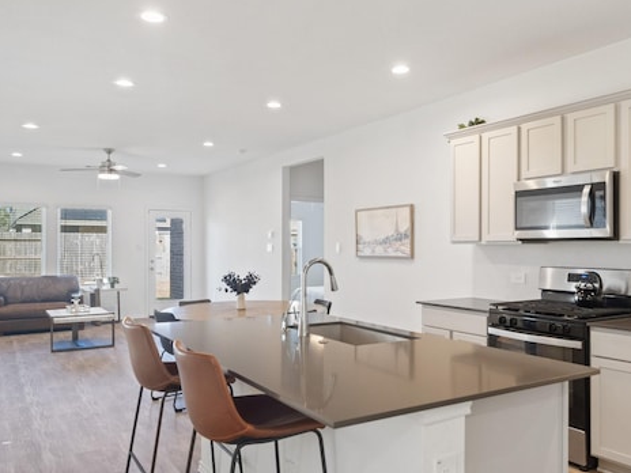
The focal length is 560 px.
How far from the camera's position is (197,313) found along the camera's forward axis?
4.92 m

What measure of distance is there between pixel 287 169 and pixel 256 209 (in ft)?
3.44

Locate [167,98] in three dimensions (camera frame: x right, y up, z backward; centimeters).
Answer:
(-134, 126, -520)

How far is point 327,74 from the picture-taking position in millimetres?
4380

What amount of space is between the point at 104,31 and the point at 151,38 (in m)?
0.28

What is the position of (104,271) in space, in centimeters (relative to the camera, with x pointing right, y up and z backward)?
(-378, -62, -1025)

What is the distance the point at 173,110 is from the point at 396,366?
4370mm

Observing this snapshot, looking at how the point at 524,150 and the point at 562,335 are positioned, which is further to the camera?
the point at 524,150

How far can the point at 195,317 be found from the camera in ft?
15.4

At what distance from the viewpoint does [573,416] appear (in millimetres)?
3232

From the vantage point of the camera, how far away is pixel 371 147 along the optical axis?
235 inches

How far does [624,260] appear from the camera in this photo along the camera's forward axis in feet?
11.5

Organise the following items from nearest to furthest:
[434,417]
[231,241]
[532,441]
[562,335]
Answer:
1. [434,417]
2. [532,441]
3. [562,335]
4. [231,241]

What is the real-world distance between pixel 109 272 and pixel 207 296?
1779 mm

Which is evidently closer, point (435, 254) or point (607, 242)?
point (607, 242)

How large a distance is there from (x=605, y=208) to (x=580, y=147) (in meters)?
0.45

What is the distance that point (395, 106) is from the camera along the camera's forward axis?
17.4 ft

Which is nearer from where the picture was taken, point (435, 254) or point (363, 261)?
point (435, 254)

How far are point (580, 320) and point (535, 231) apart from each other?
0.81 meters

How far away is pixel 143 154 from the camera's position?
831 cm

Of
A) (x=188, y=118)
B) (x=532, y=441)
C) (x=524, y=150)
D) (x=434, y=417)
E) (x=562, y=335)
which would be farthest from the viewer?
(x=188, y=118)

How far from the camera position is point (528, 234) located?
12.5 ft

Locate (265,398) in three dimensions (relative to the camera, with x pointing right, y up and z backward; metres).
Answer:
(-0.21, -0.69, -2.40)
